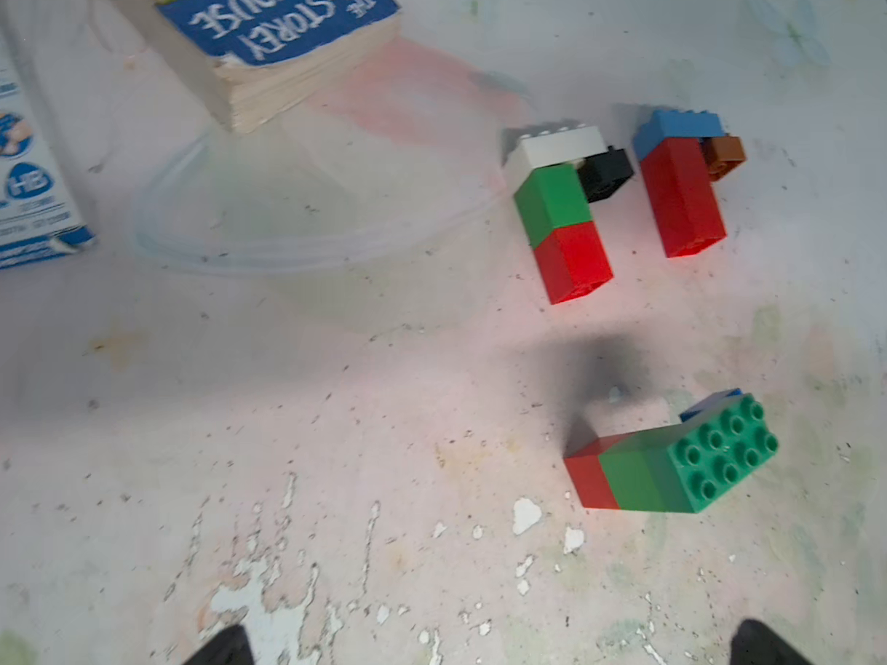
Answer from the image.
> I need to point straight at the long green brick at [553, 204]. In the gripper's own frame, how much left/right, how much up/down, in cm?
right: 3.9 cm, then up: 2.5 cm
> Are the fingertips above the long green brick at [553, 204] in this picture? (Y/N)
N
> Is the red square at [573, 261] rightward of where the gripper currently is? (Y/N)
Y
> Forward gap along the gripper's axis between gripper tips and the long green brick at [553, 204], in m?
~0.256 m
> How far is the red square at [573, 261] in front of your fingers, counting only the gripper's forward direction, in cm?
~23.6 cm
